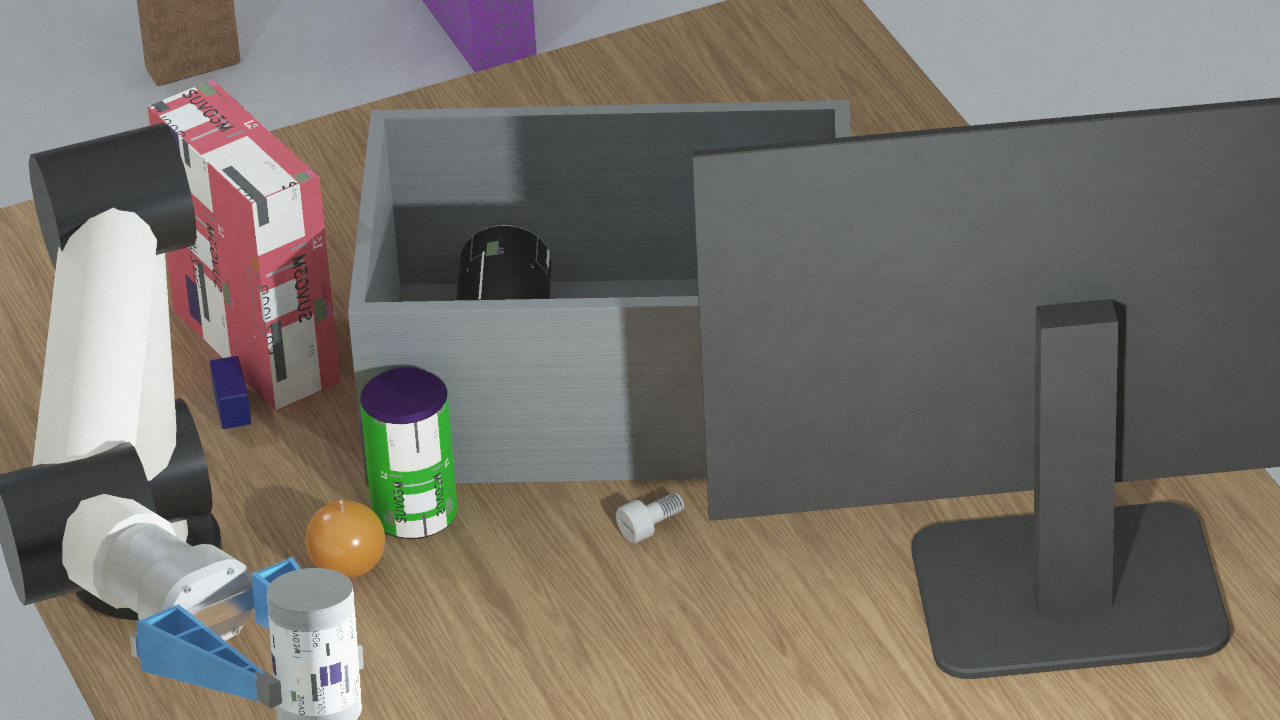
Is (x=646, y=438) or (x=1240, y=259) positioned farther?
(x=646, y=438)

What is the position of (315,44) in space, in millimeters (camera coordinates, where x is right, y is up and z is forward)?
(-353, 343, 5385)

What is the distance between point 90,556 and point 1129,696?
2.651 feet

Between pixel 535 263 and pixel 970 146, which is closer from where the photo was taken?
pixel 970 146

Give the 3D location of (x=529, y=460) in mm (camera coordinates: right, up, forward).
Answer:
(-85, -78, 3816)

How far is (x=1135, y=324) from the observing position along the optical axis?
3.540 m

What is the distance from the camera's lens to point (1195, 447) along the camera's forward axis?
142.41 inches

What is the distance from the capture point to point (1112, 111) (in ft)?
17.140

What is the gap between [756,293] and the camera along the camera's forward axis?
3.490 metres

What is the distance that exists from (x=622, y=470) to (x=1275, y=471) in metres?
1.124

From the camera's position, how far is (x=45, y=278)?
405.9 centimetres

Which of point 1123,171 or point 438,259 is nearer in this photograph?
point 1123,171

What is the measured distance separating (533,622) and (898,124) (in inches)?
26.97

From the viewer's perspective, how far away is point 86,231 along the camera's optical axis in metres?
3.414

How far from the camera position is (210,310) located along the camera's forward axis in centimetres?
394.6

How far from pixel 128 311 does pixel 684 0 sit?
210.1 centimetres

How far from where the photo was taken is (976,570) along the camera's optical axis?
3710mm
